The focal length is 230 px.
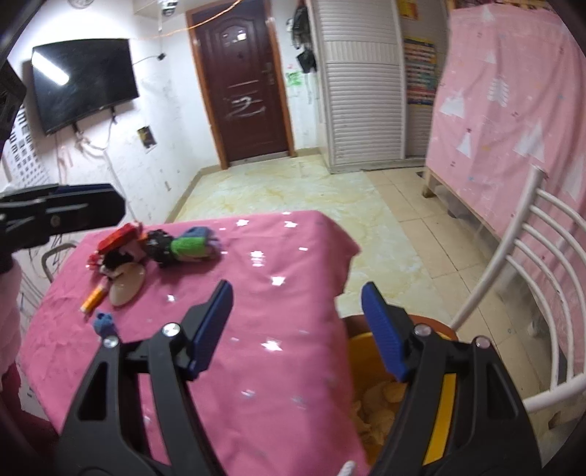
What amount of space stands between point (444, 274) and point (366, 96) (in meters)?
1.50

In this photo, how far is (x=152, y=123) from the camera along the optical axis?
149.6cm

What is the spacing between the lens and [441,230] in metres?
1.28

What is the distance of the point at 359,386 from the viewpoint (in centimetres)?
36.9

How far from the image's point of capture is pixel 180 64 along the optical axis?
5.500 ft

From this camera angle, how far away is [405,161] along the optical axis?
1957 mm

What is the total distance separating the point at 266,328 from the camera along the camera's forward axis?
0.19 metres

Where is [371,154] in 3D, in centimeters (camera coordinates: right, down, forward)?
(69.0, -71.3, 193.2)

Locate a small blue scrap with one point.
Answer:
(103, 322)

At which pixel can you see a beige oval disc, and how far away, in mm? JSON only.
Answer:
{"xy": [126, 287], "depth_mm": 232}

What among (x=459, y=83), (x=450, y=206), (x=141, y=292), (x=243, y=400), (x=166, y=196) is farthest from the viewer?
(x=166, y=196)

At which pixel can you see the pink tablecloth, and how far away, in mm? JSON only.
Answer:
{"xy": [278, 304], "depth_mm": 211}

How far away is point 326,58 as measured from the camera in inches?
54.24

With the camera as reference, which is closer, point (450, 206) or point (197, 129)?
point (450, 206)

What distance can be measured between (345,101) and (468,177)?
1.14 m

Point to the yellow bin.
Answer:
(443, 403)

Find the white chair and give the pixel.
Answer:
(527, 264)

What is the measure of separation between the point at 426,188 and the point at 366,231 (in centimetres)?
68.3

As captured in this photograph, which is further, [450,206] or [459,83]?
[450,206]

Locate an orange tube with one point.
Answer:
(94, 298)

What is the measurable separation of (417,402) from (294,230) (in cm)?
25.8

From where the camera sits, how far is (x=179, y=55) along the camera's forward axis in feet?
5.27

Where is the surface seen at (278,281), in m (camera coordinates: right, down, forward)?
(-0.020, 0.053, 0.234)
